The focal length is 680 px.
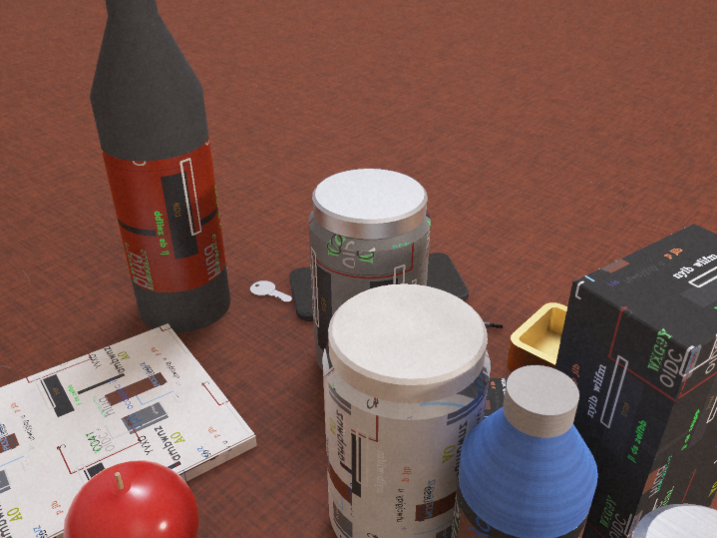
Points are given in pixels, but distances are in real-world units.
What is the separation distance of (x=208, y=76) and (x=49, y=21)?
51.4cm

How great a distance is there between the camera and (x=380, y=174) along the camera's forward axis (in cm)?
47.0

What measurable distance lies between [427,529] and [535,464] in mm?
95

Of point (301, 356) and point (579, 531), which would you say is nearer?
point (579, 531)

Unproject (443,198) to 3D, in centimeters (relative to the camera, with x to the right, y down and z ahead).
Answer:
(9.2, -7.7, 74.3)

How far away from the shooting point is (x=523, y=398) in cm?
28.2

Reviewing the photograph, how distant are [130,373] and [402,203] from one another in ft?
0.768

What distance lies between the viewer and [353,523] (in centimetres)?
36.3

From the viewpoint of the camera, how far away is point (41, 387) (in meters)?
0.484

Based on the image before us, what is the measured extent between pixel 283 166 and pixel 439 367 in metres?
0.547

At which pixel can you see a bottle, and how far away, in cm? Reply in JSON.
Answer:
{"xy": [524, 481], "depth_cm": 28.6}

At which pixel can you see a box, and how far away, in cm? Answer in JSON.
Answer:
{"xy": [662, 377], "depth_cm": 28.9}

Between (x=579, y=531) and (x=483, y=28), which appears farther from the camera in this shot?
(x=483, y=28)

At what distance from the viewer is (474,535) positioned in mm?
312

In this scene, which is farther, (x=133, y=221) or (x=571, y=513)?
(x=133, y=221)

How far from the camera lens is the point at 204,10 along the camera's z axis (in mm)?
1455

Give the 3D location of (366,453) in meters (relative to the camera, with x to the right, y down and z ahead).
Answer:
(0.004, 0.088, 0.326)

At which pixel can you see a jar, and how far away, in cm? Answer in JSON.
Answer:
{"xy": [400, 419], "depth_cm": 30.7}

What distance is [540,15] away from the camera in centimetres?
141.9

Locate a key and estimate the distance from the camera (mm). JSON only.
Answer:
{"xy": [268, 291], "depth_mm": 592}

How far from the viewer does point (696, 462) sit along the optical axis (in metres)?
0.350
